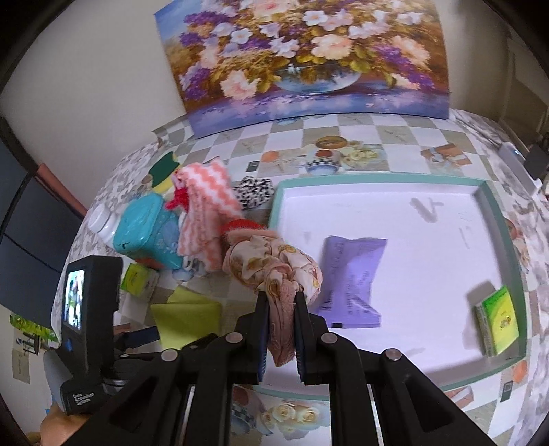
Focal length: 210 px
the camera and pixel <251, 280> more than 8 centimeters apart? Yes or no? yes
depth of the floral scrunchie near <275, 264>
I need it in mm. around 136 millimeters
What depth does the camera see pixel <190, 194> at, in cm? around 22 centimeters
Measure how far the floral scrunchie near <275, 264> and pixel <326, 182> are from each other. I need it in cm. around 15 centimeters
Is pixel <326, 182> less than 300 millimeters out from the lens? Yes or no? yes
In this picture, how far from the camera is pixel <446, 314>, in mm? around 151 millimeters
